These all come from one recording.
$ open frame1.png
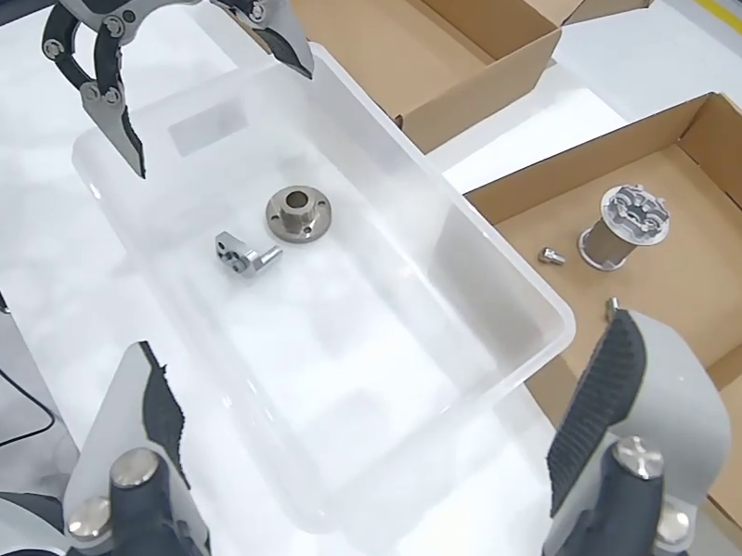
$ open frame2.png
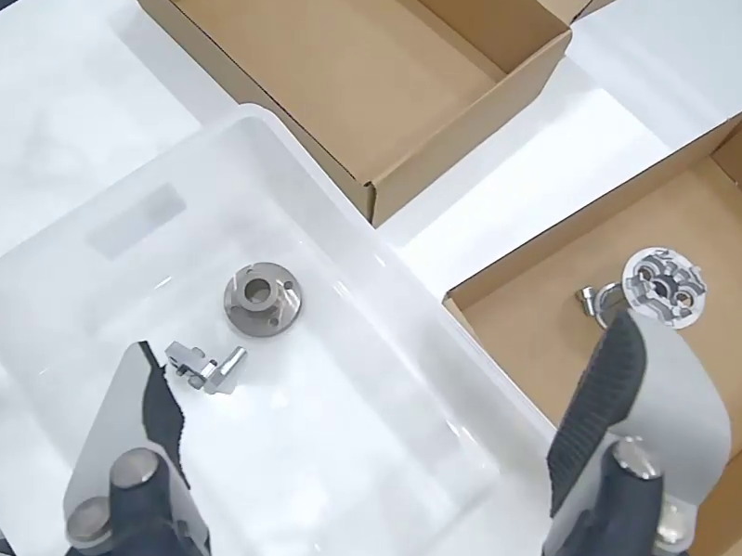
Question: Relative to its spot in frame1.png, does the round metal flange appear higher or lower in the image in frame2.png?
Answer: Lower.

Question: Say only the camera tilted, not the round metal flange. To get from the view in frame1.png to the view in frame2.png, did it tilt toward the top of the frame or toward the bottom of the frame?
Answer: Toward the top of the frame.

